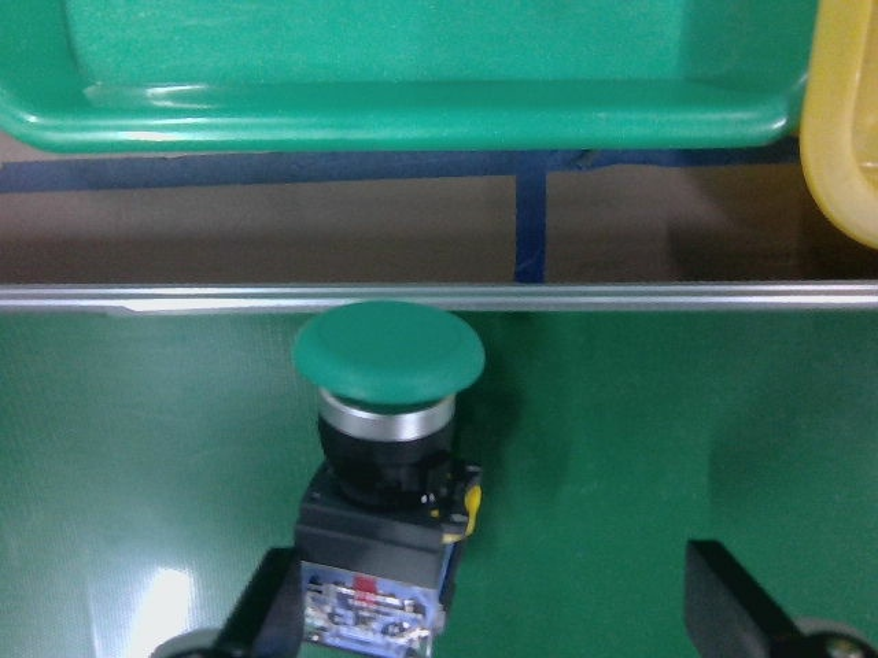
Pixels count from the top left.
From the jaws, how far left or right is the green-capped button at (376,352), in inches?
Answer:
1 to the left
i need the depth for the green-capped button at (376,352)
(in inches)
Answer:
5
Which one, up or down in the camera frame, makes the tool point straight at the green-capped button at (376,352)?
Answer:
up
